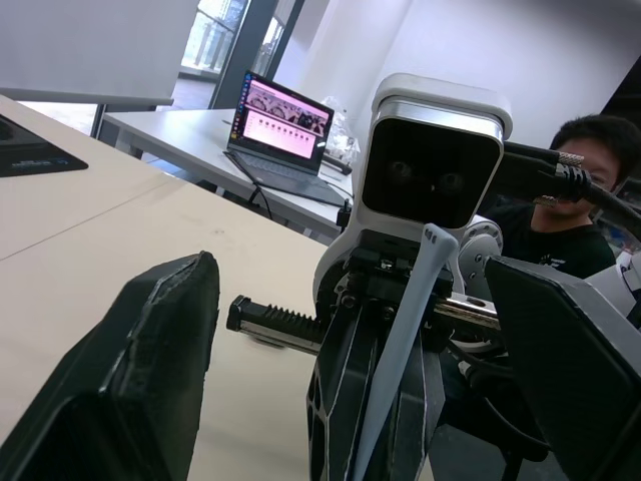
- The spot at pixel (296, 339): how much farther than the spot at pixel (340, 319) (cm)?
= 3.4
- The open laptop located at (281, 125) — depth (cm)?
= 124.4
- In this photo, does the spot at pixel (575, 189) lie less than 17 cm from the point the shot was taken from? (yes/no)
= yes
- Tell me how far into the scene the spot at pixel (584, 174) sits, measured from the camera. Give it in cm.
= 13.1
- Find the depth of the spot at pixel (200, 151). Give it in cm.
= 103.4
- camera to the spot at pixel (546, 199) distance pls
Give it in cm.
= 13.4
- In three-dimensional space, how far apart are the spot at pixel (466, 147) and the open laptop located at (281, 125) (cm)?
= 118.8
